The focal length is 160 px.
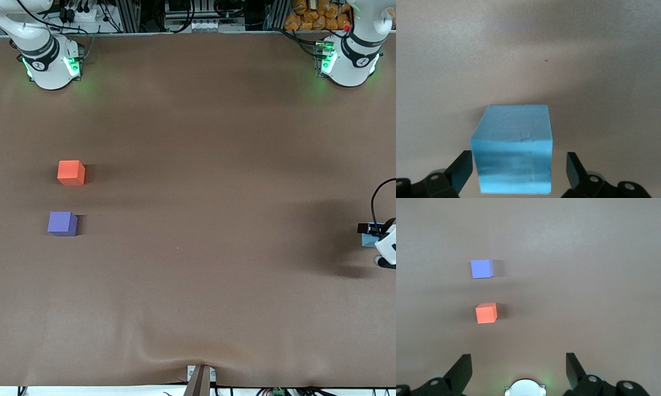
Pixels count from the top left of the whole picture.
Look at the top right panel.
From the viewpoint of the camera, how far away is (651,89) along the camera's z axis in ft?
0.520

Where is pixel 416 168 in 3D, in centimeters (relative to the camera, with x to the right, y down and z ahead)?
(-15.0, 9.0, 21.0)

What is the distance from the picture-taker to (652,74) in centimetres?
15.2

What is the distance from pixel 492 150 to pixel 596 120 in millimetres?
115

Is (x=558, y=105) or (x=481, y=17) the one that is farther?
(x=558, y=105)

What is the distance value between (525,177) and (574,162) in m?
0.042

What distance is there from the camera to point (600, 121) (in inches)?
6.87

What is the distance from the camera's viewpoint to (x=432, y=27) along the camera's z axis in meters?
0.140

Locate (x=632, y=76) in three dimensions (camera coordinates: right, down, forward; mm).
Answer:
(99, -23, 154)

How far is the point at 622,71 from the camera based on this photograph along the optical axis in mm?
152

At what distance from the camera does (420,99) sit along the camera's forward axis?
0.553 ft

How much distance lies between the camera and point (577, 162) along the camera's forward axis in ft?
0.426

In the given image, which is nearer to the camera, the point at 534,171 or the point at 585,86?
the point at 534,171

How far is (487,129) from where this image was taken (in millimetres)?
130

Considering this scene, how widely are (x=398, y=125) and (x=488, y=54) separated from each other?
0.138 m

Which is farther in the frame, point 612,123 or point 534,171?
point 612,123

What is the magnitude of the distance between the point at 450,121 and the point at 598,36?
0.572ft
